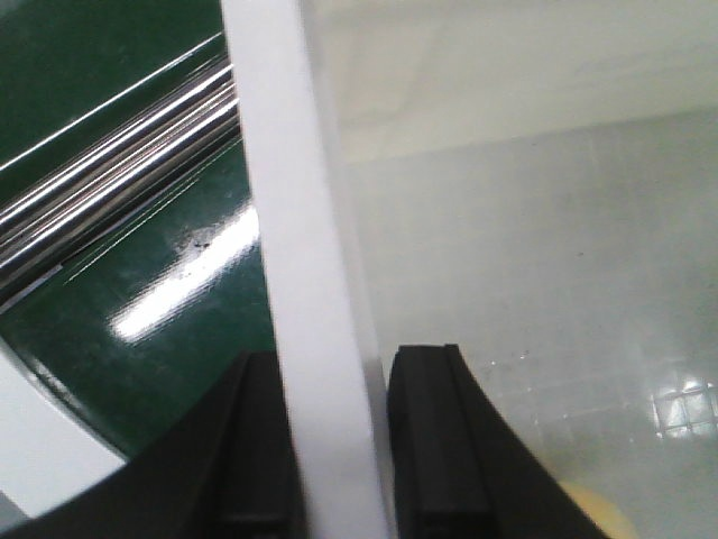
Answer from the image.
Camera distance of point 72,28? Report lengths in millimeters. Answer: It's 536 mm away.
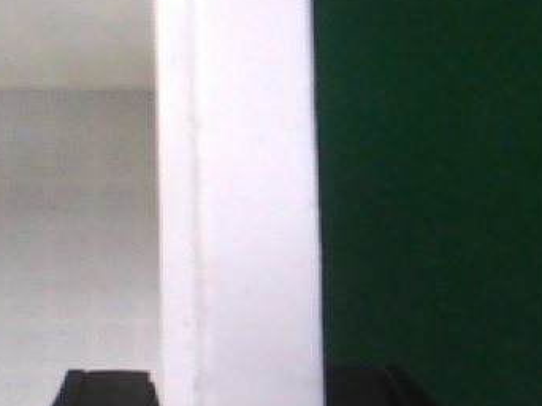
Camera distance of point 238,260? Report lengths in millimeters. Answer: It's 95 mm away.
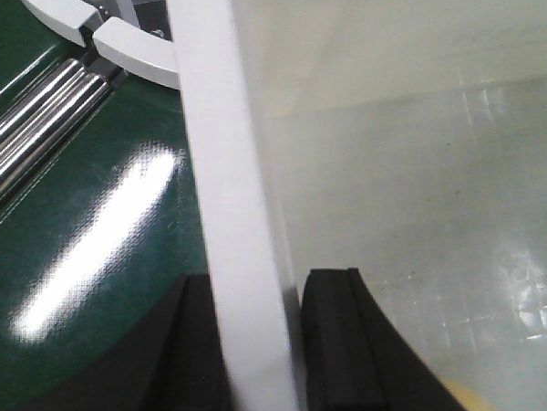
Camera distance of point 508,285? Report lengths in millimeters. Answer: It's 309 mm away.
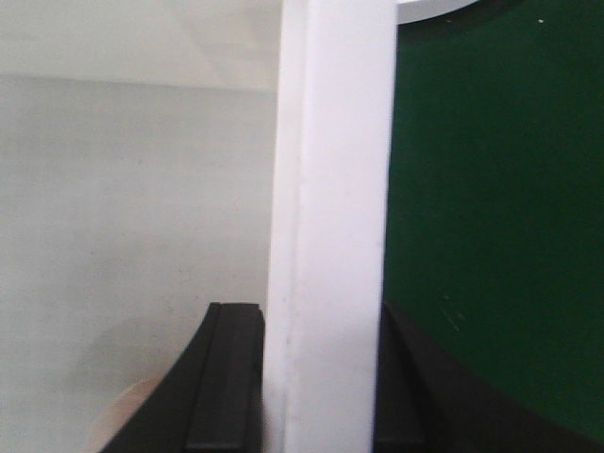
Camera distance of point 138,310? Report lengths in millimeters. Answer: It's 304 mm away.
